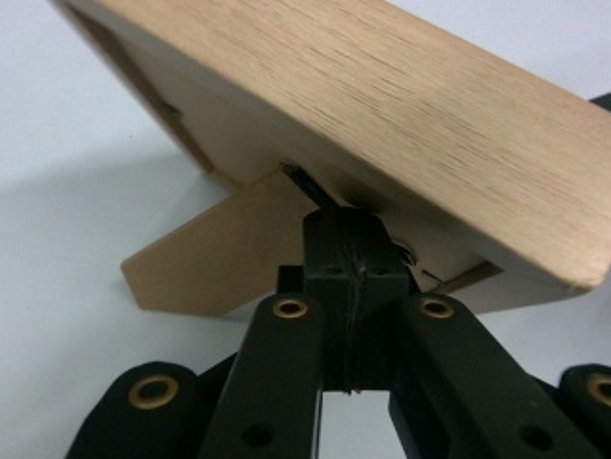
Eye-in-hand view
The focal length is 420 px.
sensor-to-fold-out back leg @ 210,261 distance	0.134 metres
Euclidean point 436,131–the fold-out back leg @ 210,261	0.090 metres
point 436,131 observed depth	0.064 metres
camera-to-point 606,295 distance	0.191 metres
